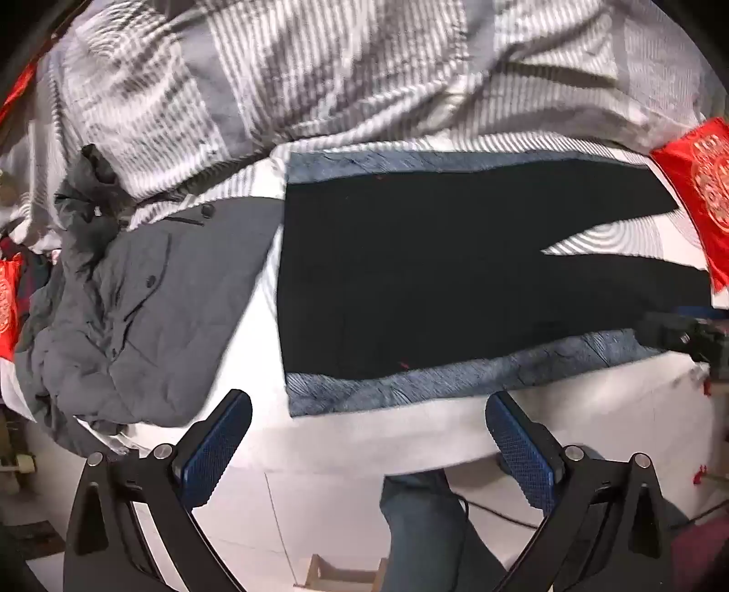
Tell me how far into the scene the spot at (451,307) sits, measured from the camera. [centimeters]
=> 31.0 centimeters.
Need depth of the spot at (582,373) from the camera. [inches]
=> 10.7 inches.
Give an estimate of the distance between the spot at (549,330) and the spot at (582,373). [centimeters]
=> 8.0 centimeters.
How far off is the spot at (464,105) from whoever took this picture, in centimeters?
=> 34.9 centimeters.
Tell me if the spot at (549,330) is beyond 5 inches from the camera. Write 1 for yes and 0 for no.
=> 1
